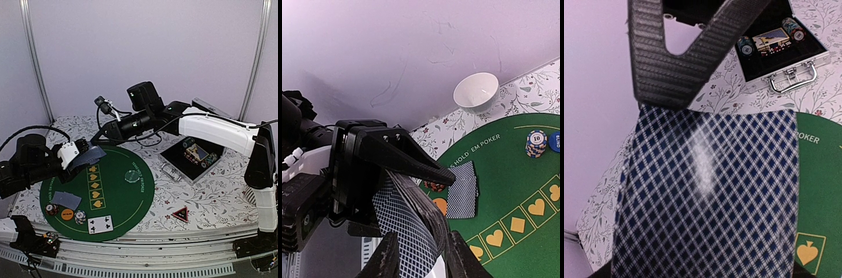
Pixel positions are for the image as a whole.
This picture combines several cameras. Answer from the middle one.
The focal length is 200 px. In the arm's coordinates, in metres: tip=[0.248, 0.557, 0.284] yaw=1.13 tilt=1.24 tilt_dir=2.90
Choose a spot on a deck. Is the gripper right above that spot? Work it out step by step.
Deck: pixel (407, 226)
Going straight down, the gripper lands at: (436, 243)
Gap right in the picture: about -0.020 m
Gap up in the picture: about 0.015 m
Picture right, in the arm's axes = (cos(yaw), sin(yaw)) = (cos(1.13), sin(1.13)) = (0.427, 0.904)
Picture up, in the arm's axes = (-sin(yaw), cos(yaw)) = (-0.904, 0.427)
Move = gap right * picture right + gap up * picture up = -0.020 * (0.427, 0.904) + 0.015 * (-0.904, 0.427) = (-0.022, -0.012) m
New position = tip + move = (0.248, 0.557) + (-0.022, -0.012) = (0.226, 0.545) m
Length of the move = sqrt((-0.022)^2 + (-0.012)^2) = 0.025 m
Lined up (within 0.02 m)? 0.025 >= 0.02, so no
